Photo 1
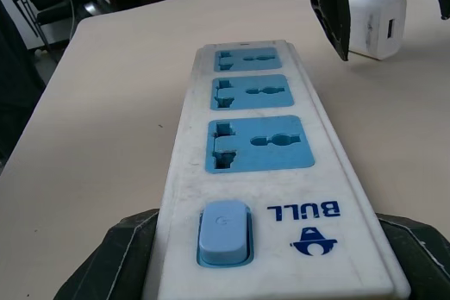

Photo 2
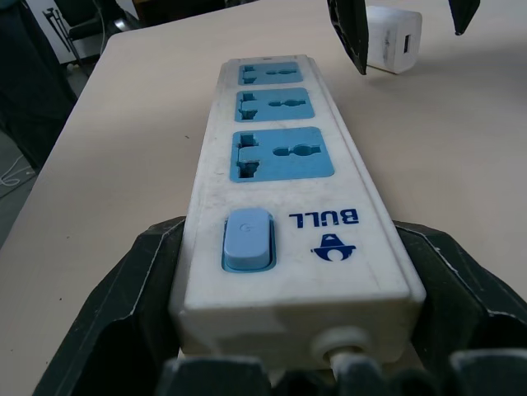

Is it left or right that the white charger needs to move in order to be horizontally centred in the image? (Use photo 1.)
left

